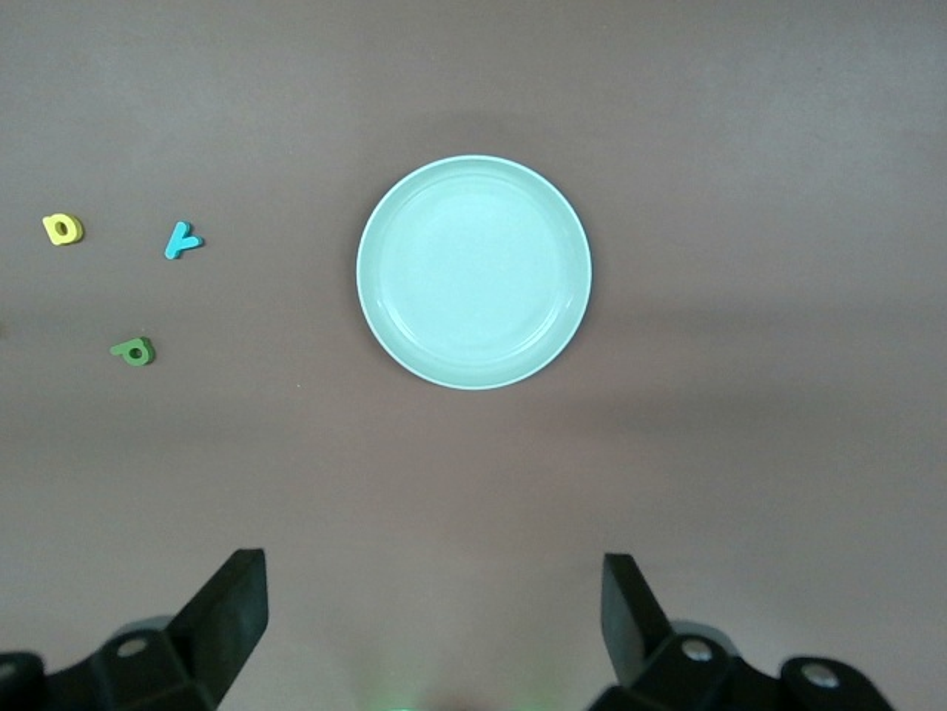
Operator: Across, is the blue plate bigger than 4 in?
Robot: yep
